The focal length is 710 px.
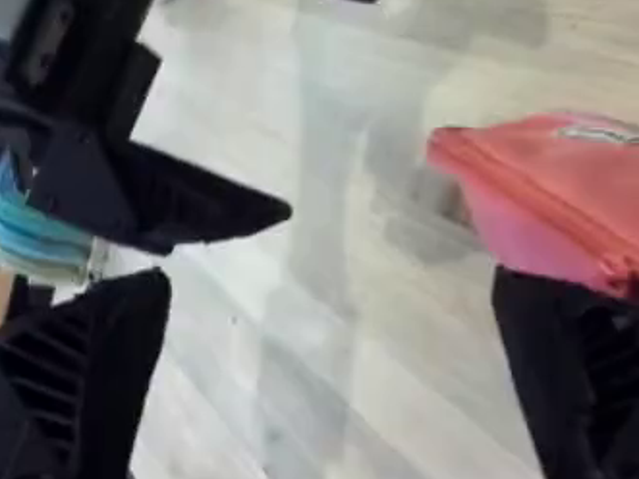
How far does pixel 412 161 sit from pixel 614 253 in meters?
0.210

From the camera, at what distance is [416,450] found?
0.403m

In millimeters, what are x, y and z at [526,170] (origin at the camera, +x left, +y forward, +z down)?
(-77, 261, -26)

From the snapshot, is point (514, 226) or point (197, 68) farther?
point (197, 68)

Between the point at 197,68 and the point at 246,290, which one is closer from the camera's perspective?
the point at 246,290

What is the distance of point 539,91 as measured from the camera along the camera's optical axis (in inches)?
14.21

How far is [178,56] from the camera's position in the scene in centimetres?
68.4

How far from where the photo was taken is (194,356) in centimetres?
60.8

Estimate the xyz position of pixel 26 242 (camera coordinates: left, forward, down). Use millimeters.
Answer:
(300, 728, 3)

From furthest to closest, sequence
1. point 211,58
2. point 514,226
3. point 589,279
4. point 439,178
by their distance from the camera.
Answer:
point 211,58 > point 439,178 > point 514,226 > point 589,279

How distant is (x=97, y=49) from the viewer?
30.4cm

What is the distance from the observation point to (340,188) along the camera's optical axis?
47.8cm

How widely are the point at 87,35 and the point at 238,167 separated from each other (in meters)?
0.284

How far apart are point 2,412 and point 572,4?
32.5 centimetres

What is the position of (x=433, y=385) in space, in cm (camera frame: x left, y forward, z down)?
(-6.4, 39.8, 8.2)

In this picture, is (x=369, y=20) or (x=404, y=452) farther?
(x=369, y=20)

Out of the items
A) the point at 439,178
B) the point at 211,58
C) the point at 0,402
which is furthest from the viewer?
the point at 211,58

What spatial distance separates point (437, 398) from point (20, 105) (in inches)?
10.19

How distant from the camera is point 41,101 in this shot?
29.5cm

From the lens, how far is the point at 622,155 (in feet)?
0.865

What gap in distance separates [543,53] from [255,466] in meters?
0.348

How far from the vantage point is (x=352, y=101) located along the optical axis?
1.558ft

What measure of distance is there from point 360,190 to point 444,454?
0.173m
